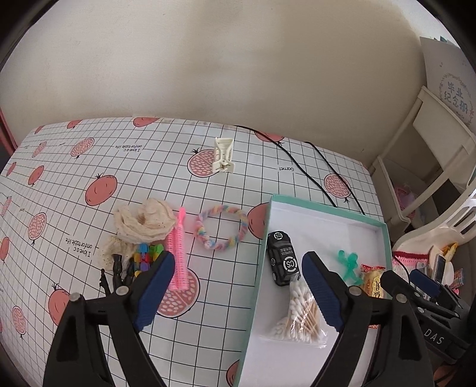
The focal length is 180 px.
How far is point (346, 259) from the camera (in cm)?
23.2
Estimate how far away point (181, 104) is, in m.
0.44
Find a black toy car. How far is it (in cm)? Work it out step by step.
Position in the image: (282, 258)
Edge pixels: (269, 261), (295, 254)
Size in the image = √((295 − 269)² + (261 − 254)²) = 27 px
True size ≈ 3.3 cm
Depth = focal length × true size / size in the image = 180 × 3.3 / 27 = 22.0 cm
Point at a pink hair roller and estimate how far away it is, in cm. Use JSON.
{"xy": [178, 250], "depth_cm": 20.5}
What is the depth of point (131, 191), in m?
0.27
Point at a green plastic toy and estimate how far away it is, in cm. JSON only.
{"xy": [350, 265], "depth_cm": 22.5}
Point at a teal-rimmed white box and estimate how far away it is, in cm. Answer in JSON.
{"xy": [327, 207], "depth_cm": 26.4}
